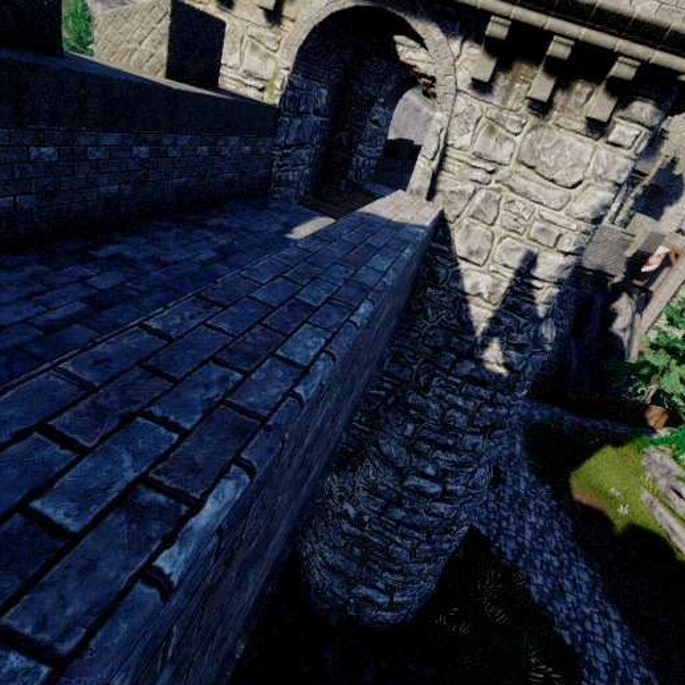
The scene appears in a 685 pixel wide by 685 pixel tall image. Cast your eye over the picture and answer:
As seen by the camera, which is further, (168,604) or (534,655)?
(534,655)

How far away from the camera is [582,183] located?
728cm

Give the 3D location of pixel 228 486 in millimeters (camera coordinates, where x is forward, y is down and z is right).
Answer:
(1444, 486, -383)

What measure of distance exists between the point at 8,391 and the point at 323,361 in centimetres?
131

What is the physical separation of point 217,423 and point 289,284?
1.49m

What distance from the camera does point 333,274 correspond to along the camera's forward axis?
3369 mm

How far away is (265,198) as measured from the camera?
8813mm

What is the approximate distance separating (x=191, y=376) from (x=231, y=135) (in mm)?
6362

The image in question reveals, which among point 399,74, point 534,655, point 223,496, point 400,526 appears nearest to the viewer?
point 223,496

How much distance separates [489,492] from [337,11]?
17.3m

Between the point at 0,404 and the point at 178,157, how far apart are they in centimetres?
548

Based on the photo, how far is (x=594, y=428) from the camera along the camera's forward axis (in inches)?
928

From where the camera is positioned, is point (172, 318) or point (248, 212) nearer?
point (172, 318)

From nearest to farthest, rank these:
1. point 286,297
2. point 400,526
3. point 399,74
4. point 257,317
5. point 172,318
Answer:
point 172,318 → point 257,317 → point 286,297 → point 400,526 → point 399,74

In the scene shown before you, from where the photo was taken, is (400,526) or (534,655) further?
(534,655)

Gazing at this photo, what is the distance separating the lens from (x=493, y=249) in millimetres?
8158

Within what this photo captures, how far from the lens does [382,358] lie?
7597mm

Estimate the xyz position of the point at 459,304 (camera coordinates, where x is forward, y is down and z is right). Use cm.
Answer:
(880, -81, 244)

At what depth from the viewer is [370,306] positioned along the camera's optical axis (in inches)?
122

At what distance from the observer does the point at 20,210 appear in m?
4.21

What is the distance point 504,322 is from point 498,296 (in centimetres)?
58

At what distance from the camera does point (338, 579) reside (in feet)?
39.6

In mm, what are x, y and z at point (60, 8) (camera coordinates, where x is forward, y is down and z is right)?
(4391, -3426, -2889)
